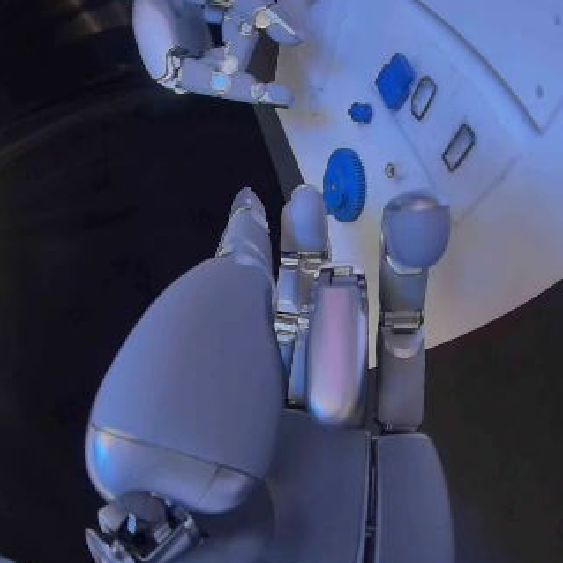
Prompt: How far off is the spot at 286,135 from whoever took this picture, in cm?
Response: 34.7cm

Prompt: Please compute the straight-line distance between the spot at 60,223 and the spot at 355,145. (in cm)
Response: 83.1cm

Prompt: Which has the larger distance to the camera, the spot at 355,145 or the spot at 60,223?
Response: the spot at 60,223

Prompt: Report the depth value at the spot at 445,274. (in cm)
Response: 14.7cm

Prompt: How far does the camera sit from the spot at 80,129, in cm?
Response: 65.3cm

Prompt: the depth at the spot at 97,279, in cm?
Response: 52.4cm

